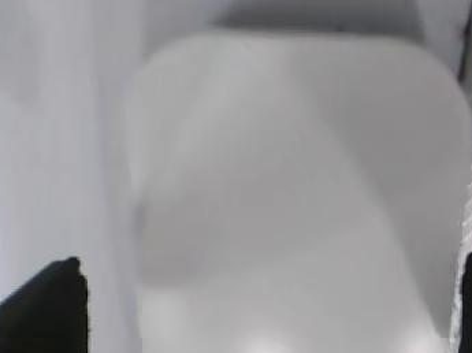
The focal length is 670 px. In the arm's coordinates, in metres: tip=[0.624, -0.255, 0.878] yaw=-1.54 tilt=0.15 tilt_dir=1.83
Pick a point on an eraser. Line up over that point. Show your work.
Eraser: at (287, 159)
Spot straight below the gripper: (273, 285)
Gap right in the image ≈ 0.002 m
Gap up in the image ≈ 0.026 m
Image right, in the arm's axes = (cos(yaw), sin(yaw)) = (cos(-1.54), sin(-1.54)) = (0.031, -1.000)
Image up, in the arm's axes = (-sin(yaw), cos(yaw)) = (1.000, 0.031)
Move = gap right × image right + gap up × image up = 0.002 × (0.031, -1.000) + 0.026 × (1.000, 0.031) = (0.026, -0.001) m
Goal = tip + move = (0.624, -0.255) + (0.026, -0.001) = (0.650, -0.256) m
Length of the move = √(0.026² + (-0.001)²) = 0.026 m
Already lined up (within 0.02 m)? 0.026 ≥ 0.02, so no
